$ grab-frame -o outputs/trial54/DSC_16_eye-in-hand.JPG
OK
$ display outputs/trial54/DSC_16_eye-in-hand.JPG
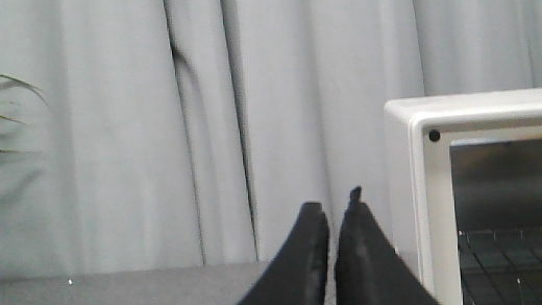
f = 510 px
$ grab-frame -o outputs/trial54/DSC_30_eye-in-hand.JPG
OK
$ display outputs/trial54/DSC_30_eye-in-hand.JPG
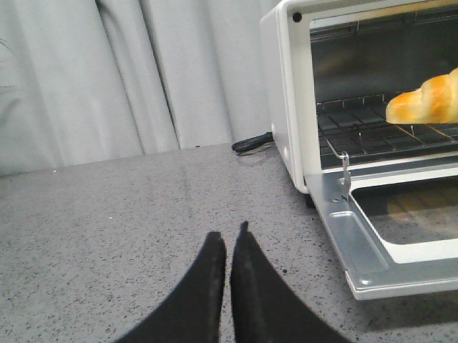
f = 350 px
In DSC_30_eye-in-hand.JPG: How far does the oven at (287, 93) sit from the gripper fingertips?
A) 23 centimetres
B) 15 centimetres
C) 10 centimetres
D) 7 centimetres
A)
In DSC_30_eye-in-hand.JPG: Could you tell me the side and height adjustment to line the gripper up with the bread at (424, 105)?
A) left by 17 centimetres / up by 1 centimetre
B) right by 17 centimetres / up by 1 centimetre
B)
